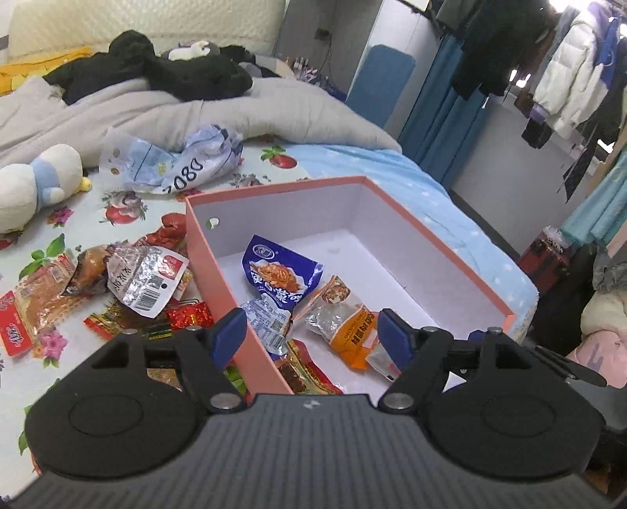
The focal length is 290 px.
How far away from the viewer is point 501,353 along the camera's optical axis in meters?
0.078

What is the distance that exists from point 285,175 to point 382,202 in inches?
10.25

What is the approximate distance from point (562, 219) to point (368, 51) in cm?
174.4

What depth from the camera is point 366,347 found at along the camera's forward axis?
0.347m

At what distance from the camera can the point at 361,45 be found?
1553 millimetres

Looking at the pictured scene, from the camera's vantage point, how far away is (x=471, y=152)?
1.984 m

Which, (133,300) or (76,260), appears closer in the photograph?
(133,300)

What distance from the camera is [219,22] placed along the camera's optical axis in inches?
52.43

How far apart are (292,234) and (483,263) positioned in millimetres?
457

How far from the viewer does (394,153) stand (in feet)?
2.974

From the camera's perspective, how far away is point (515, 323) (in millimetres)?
508

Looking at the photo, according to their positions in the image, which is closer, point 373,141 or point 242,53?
point 373,141

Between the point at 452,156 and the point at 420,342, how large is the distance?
7.579ft

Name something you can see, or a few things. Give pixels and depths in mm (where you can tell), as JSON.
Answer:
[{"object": "pink box", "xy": [274, 190], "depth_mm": 400}, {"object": "crumpled plastic bag", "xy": [188, 161], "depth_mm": 477}, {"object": "red packet", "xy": [310, 376], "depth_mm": 297}, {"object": "grey duvet", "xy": [274, 114], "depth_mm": 709}, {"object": "blue snack packet", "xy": [280, 270], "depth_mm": 407}, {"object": "plush toy", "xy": [35, 184]}]

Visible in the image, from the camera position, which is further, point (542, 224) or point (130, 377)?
point (542, 224)

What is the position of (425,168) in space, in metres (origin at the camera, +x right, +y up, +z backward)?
(0.905, 0.631, -2.197)

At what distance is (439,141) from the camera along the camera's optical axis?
2037 mm

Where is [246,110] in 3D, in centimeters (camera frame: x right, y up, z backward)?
(-16.9, 34.4, -67.4)
